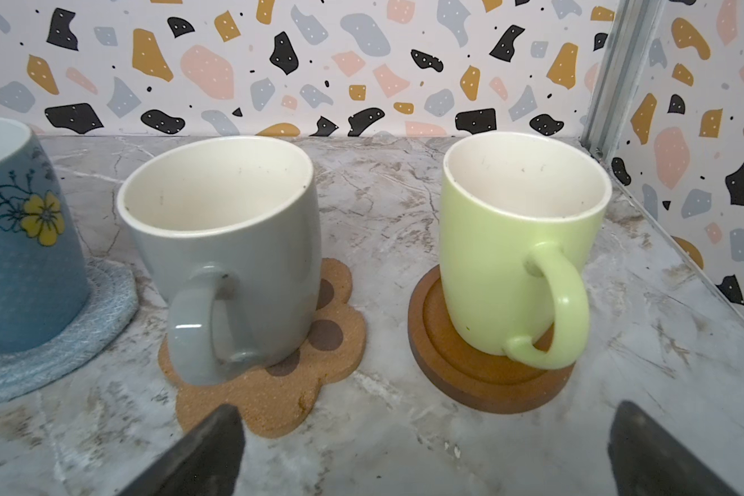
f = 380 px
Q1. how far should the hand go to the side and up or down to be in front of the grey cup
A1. Adjust 2.9 inches to the left and 0.3 inches up.

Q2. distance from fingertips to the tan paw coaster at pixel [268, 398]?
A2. About 5.6 inches straight-line.

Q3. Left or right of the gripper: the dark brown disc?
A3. Right, that's it.

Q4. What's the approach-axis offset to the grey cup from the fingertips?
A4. Still 2.6 inches.

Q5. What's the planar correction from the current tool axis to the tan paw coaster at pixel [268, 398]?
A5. Aligning the claw with the tan paw coaster at pixel [268, 398] in the tool frame takes 3.2 inches to the left and 3.5 inches down.

